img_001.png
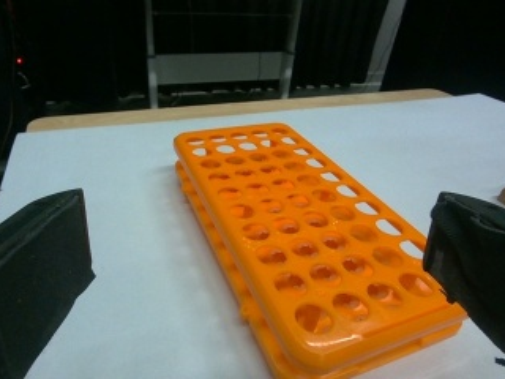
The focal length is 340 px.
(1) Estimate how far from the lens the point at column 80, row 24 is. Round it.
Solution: 151 cm.
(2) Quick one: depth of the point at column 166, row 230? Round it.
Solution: 29 cm.
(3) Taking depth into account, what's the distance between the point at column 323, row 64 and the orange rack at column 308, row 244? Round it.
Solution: 257 cm.
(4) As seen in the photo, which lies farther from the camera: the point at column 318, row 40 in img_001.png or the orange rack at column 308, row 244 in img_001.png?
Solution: The point at column 318, row 40 in img_001.png.
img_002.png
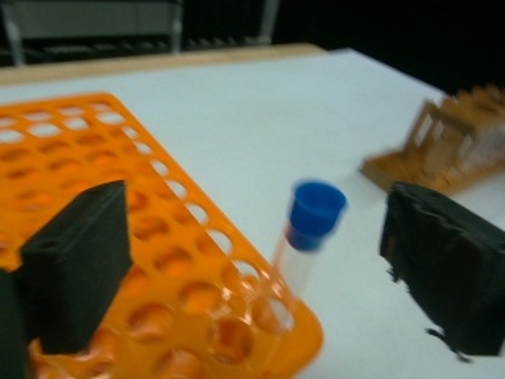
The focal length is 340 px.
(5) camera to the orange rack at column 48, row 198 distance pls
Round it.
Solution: 17 cm.
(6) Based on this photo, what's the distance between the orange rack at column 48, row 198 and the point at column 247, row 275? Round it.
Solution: 11 cm.
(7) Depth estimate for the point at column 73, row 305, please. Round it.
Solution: 6 cm.
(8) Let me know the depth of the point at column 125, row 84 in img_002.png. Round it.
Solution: 39 cm.
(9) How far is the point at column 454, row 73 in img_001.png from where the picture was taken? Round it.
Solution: 133 cm.
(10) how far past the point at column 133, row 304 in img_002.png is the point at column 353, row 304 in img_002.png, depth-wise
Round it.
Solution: 8 cm.
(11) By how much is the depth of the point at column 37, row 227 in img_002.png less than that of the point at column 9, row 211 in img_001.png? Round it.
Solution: 13 cm.
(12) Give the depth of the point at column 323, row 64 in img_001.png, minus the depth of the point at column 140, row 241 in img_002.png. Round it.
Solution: 240 cm.
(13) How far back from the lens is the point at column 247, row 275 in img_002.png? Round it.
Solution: 16 cm.
